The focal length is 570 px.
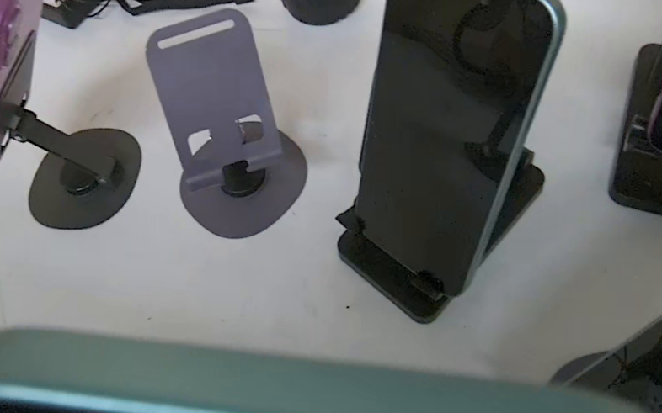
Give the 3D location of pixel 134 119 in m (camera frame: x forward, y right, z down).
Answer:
(0.419, -0.149, -0.061)

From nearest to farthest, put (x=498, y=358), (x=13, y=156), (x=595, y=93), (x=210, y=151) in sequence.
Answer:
(x=498, y=358)
(x=210, y=151)
(x=595, y=93)
(x=13, y=156)

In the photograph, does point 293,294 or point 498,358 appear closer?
point 498,358

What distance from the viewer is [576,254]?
32.5 cm

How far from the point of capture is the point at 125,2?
48.6 cm

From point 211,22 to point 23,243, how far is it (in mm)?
204

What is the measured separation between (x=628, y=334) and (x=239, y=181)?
0.235 meters

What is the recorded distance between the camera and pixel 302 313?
326 mm

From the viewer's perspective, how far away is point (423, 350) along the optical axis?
308mm

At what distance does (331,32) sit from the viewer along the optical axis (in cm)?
43.8

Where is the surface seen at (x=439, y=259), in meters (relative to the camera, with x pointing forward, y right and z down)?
(0.286, 0.053, 0.025)

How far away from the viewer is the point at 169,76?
30.0 cm

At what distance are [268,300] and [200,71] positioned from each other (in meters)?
0.129

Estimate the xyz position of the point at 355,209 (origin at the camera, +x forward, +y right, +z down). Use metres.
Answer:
(0.314, 0.013, 0.001)

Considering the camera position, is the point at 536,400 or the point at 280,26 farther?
the point at 280,26

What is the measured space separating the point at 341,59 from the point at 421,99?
0.188 meters

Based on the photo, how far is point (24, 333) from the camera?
48 millimetres

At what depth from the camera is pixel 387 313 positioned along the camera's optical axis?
12.61 inches

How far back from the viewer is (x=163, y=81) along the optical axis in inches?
11.82

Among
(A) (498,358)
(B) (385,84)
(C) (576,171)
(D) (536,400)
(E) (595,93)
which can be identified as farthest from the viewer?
(E) (595,93)

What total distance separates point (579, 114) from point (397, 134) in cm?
16.5

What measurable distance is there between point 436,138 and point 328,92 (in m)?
0.171

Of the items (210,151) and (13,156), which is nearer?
(210,151)
